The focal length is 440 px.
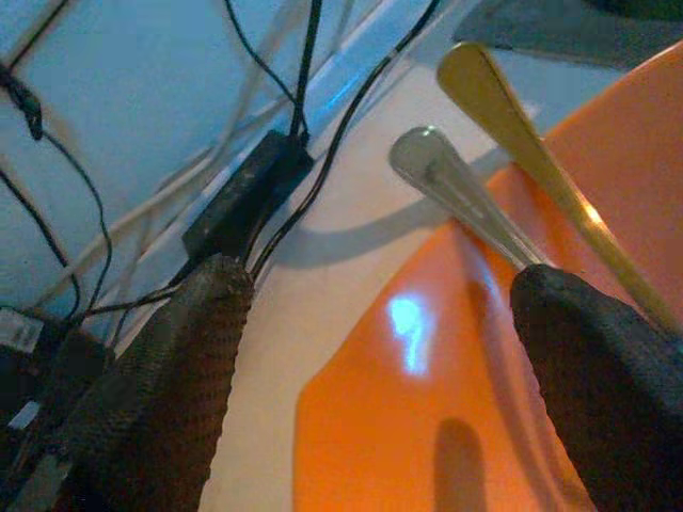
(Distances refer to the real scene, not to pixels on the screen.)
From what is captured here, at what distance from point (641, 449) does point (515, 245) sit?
67mm

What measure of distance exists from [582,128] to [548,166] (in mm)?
15

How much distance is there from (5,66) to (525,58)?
364 millimetres

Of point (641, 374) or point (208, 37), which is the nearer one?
point (641, 374)

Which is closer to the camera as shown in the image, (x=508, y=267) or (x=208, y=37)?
(x=508, y=267)

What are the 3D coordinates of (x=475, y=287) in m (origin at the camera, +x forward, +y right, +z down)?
(0.138, 0.041, 0.009)

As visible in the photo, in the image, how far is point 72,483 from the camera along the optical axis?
53 millimetres

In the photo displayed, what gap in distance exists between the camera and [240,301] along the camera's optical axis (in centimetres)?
9.3

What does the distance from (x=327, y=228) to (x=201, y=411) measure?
255mm

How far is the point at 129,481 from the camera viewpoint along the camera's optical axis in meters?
0.059

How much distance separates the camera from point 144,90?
35.6cm

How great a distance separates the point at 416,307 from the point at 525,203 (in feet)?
0.153

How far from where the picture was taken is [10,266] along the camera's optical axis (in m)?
0.395

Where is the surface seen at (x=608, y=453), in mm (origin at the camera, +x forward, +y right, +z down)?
(67, 41, 30)

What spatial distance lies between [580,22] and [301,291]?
0.249 m

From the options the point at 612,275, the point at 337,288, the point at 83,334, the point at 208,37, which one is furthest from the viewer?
the point at 83,334

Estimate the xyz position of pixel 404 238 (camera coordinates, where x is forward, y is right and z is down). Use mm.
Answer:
(265, 36, -12)

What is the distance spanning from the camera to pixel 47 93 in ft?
1.092

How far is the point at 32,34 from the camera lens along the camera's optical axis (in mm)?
307

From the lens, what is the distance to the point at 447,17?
37.3 cm

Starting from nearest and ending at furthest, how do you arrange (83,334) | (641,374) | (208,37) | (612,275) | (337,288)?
1. (641,374)
2. (612,275)
3. (337,288)
4. (208,37)
5. (83,334)

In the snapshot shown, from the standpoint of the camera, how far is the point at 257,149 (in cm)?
39.9

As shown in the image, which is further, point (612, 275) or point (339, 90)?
point (339, 90)
